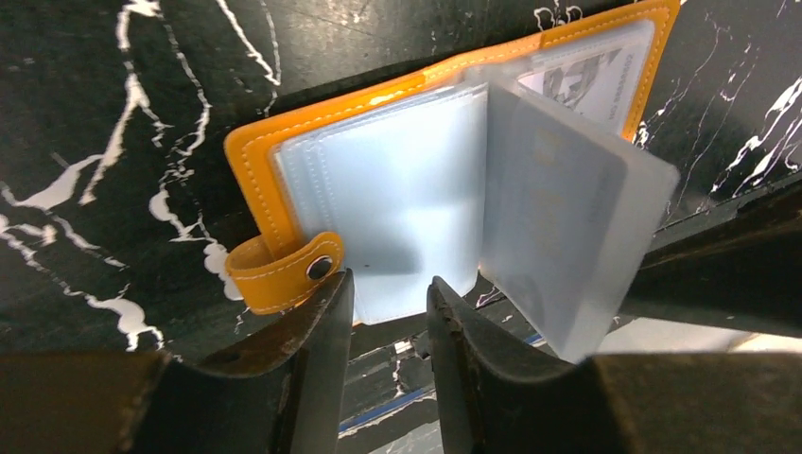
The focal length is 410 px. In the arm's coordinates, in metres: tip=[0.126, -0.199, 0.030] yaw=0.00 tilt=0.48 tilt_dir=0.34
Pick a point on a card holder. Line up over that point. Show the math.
Card holder: at (441, 175)
Going straight down, the gripper lands at: (381, 270)
Gap right in the image ≈ 0.021 m
Gap up in the image ≈ 0.037 m
Image right, in the arm's axes = (cos(yaw), sin(yaw)) = (cos(0.00), sin(0.00)) = (1.000, 0.000)
Image up, in the arm's axes = (-sin(yaw), cos(yaw)) = (0.000, 1.000)
Move = gap right × image right + gap up × image up = 0.021 × (1.000, 0.000) + 0.037 × (0.000, 1.000) = (0.021, 0.037) m
Goal = tip + move = (0.126, -0.199) + (0.021, 0.037) = (0.147, -0.162) m
Distance to move = √(0.021² + 0.037²) = 0.043 m
Lined up to begin with (within 0.02 m)? 0.043 ≥ 0.02, so no
